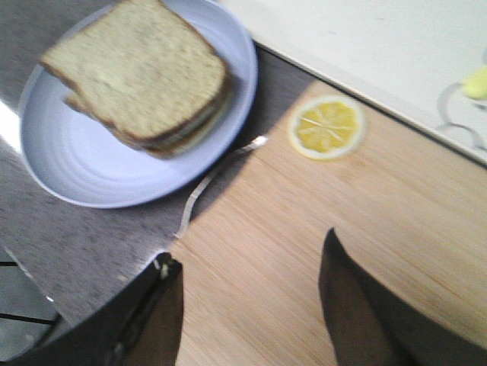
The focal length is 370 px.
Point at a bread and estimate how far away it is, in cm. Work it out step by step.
Position in the image: (139, 69)
Edges: (92, 115), (194, 29)
Apparent size = sqrt((194 - 92)^2 + (115 - 29)^2) = 133 px
Real size: about 11.3 cm
Distance from the camera = focal length * real size / apparent size = 370 * 11.3 / 133 = 31.4 cm
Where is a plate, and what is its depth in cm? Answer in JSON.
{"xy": [73, 156], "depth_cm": 35.9}
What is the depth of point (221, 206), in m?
0.296
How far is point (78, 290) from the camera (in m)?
0.312
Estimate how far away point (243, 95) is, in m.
0.319
